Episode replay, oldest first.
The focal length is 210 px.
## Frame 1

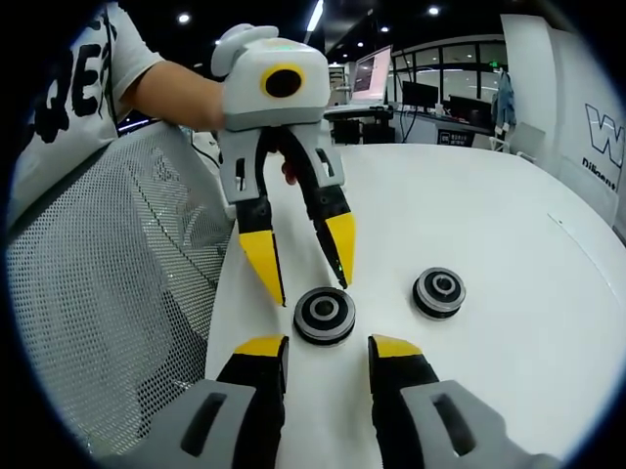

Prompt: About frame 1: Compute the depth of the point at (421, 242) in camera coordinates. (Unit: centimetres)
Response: 20.7

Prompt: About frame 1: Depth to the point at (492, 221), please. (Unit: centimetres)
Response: 22.5

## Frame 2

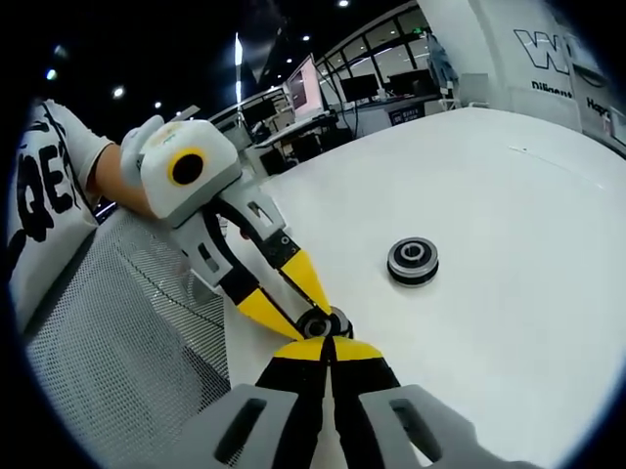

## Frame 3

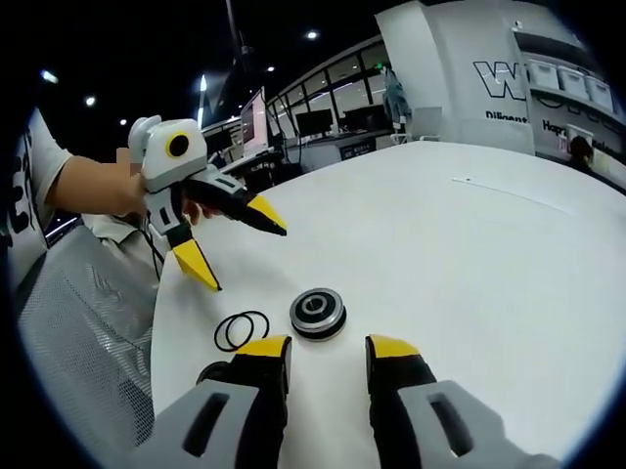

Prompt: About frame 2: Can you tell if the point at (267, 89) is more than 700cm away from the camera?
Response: no

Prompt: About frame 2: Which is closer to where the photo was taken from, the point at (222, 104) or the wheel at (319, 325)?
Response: wheel at (319, 325)

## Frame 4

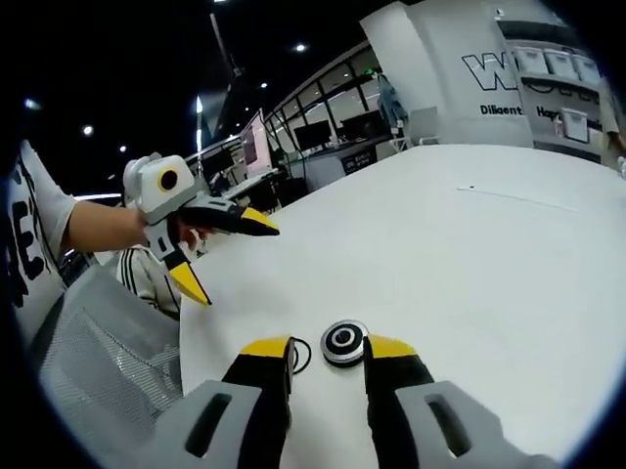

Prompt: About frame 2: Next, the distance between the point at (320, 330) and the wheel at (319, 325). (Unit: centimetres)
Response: 0.5

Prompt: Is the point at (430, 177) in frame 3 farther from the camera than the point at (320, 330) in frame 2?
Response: yes

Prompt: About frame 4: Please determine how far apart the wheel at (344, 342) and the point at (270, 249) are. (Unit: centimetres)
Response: 29.1

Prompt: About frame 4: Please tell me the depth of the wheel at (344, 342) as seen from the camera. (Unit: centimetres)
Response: 15.3

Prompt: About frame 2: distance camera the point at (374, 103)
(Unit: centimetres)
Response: 173.1

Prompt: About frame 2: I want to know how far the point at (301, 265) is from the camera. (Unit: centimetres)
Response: 14.1

